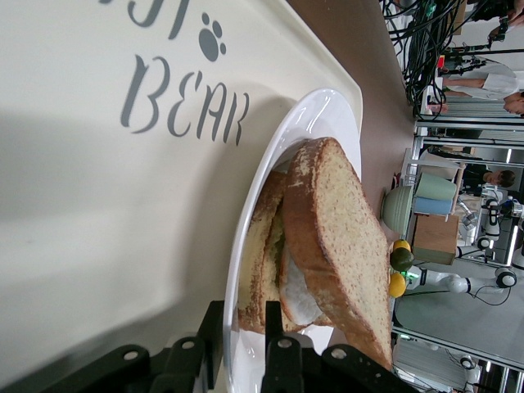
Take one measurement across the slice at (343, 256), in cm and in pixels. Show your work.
Actual size ~ 15.2 cm
Edge pixels: (296, 154), (391, 361)
Size in pixels = sqrt((391 - 296)**2 + (361 - 154)**2) = 228 px
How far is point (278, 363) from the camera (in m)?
0.102
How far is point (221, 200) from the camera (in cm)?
17.0
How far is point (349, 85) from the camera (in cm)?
33.1
